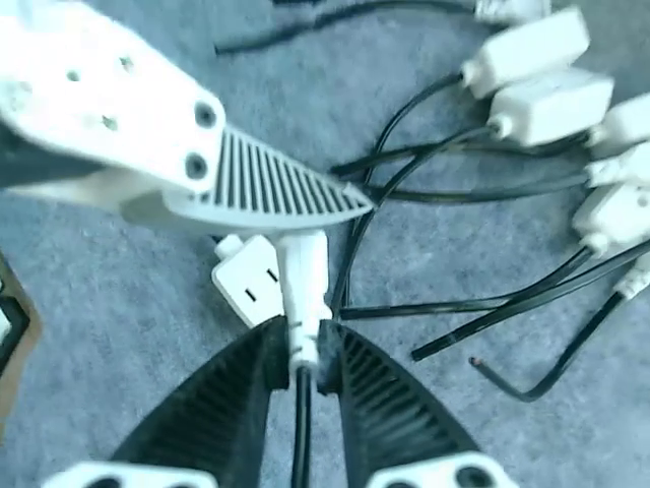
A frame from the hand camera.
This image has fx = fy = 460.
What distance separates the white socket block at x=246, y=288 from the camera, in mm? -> 184
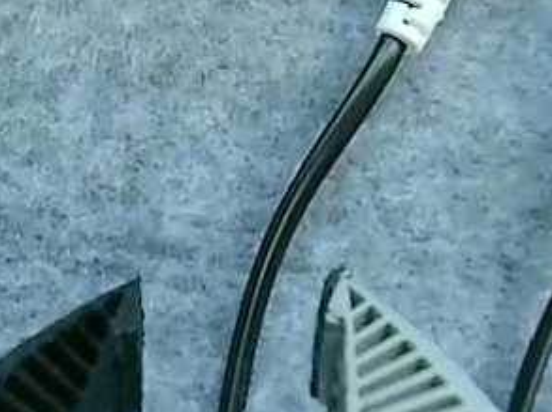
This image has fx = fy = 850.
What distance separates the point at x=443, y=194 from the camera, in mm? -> 159
